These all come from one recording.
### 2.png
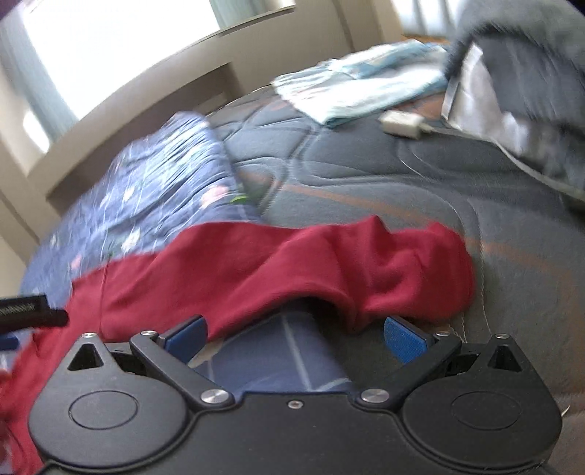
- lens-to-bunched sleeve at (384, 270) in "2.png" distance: 19.4 cm.
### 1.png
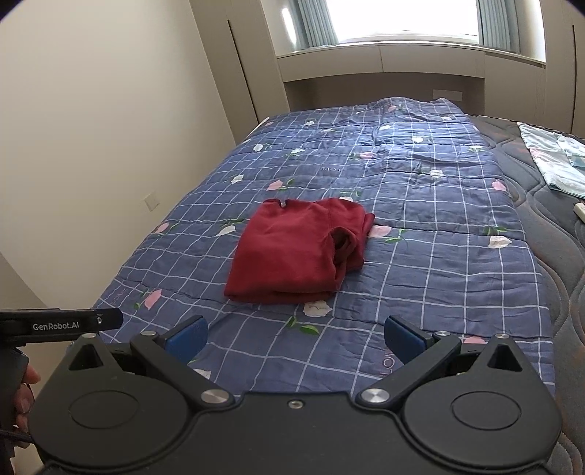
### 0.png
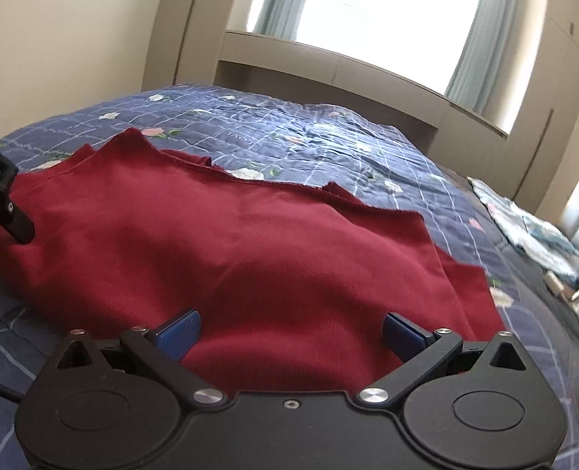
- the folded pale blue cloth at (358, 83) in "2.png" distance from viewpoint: 54.0 cm.
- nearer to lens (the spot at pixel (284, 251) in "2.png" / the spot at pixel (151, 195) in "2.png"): The spot at pixel (284, 251) in "2.png".
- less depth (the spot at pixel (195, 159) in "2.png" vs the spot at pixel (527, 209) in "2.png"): The spot at pixel (527, 209) in "2.png".
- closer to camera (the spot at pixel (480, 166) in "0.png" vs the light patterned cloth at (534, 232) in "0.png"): The light patterned cloth at (534, 232) in "0.png".
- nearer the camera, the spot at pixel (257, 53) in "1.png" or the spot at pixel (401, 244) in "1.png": The spot at pixel (401, 244) in "1.png".
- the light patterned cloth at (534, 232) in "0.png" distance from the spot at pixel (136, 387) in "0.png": 107.3 cm.
